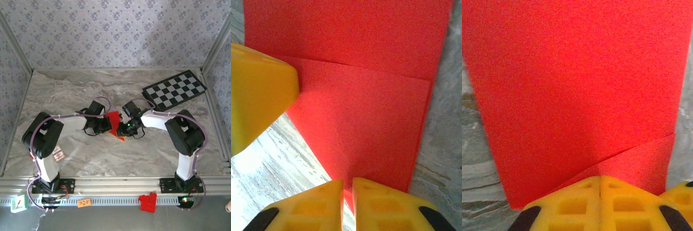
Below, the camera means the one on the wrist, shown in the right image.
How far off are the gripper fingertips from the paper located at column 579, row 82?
53 millimetres
